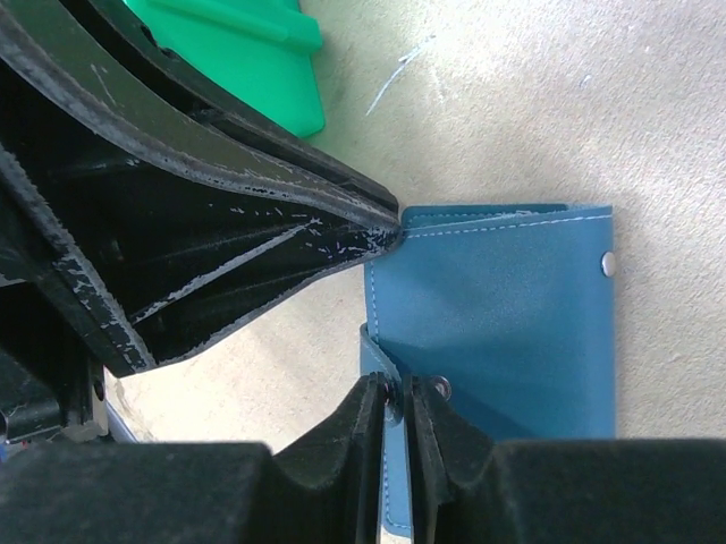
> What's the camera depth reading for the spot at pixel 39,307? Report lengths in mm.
~105 millimeters.
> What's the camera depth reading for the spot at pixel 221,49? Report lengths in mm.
~154 millimeters.
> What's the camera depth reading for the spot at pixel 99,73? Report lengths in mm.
~80 millimeters.
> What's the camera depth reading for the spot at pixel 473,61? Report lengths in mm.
~155 millimeters.
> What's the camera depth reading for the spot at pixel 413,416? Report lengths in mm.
~114 millimeters.
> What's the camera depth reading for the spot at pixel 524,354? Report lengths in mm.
~138 millimeters.
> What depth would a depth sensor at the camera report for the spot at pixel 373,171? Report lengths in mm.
~185 millimeters.
